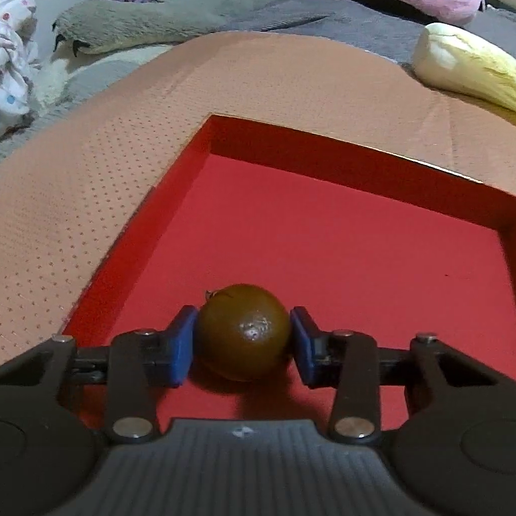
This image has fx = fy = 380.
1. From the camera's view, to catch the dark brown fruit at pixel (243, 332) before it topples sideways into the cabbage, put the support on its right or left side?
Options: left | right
right
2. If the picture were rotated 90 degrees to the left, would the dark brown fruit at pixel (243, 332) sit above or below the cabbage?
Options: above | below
below
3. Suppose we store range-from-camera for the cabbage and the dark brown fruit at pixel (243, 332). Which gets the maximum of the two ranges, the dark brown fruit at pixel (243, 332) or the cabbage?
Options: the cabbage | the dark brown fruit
the cabbage
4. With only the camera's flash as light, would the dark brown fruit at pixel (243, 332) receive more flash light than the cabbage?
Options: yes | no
yes
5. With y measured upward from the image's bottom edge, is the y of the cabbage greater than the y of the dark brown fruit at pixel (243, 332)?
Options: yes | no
yes
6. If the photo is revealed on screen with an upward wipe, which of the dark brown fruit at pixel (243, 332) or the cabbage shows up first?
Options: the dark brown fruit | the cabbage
the dark brown fruit
